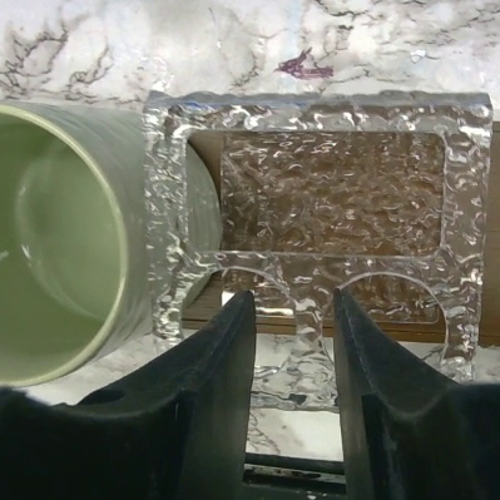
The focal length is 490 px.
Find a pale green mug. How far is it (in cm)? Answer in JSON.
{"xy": [29, 257], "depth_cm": 23.2}
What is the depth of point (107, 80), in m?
0.255
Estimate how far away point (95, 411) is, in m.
0.064
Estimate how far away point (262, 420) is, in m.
0.272
